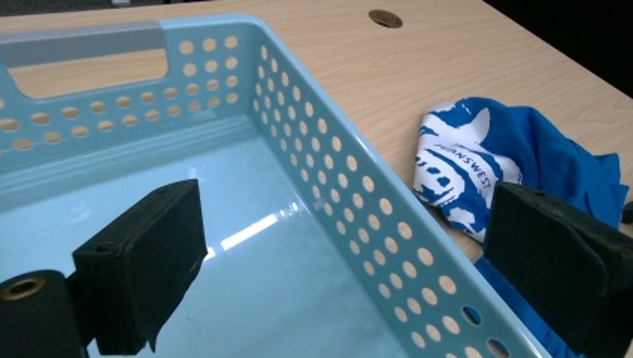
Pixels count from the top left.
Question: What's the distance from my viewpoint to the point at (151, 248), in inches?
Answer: 2.7 in

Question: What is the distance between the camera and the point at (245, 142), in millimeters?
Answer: 261 mm

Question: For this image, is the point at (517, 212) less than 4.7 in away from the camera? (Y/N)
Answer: Y

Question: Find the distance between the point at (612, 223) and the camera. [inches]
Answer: 7.9 in

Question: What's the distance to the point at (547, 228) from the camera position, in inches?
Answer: 2.9 in

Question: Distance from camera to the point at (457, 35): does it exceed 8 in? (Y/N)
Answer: Y

